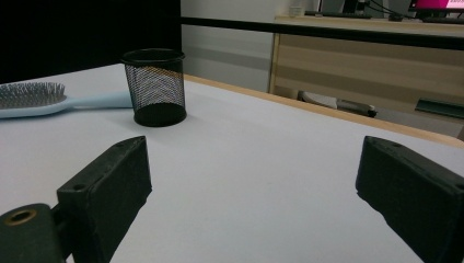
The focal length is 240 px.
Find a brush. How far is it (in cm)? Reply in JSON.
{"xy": [36, 99], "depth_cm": 40.1}
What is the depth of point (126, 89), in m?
0.504
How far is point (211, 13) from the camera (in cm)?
156.0
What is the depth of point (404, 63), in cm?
113.1
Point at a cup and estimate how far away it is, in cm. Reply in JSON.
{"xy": [153, 64], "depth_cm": 31.4}
